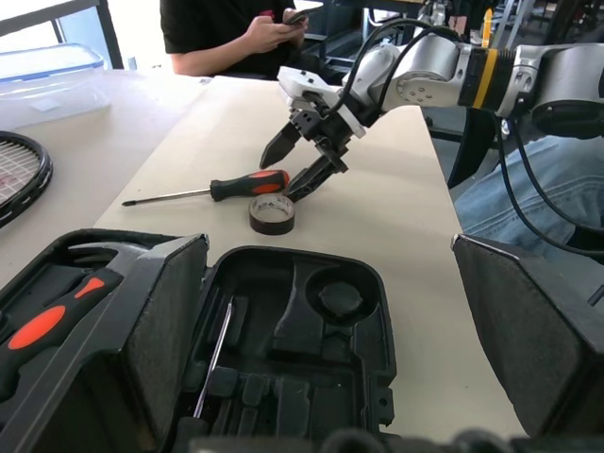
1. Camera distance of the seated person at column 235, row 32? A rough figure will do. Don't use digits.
One thousand forty-six millimetres.
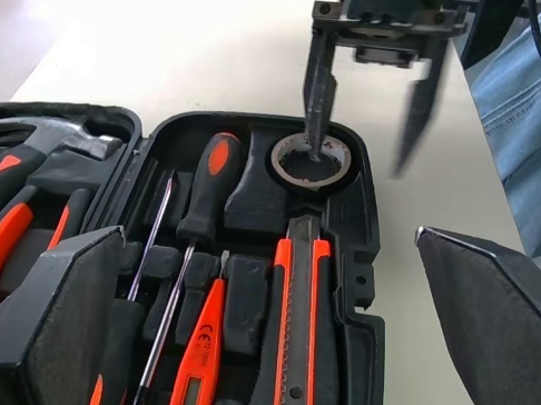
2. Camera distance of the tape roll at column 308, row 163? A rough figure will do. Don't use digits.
Two hundred eighty-three millimetres.
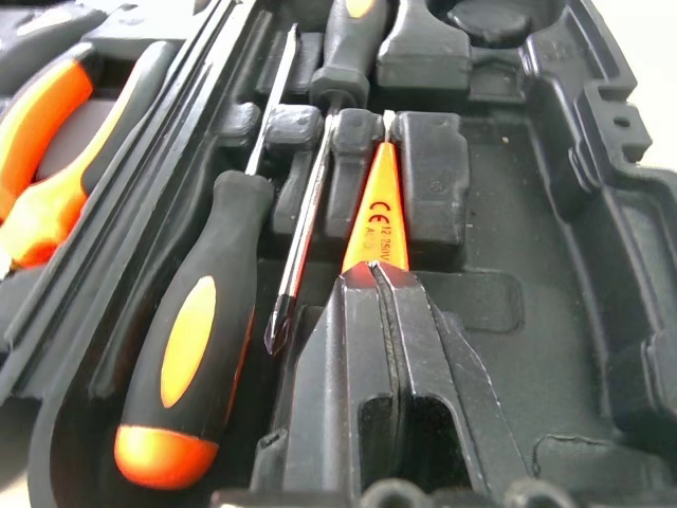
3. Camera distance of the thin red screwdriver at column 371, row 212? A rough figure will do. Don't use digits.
One hundred seventeen millimetres.
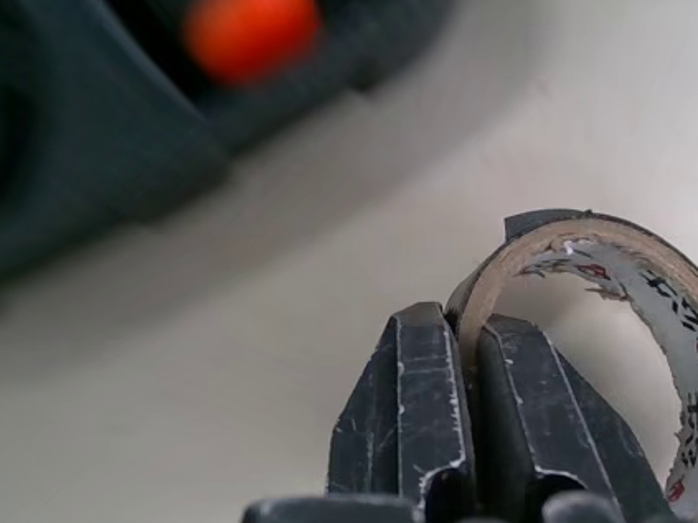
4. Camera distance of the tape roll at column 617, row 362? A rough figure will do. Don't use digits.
One hundred seventeen millimetres.
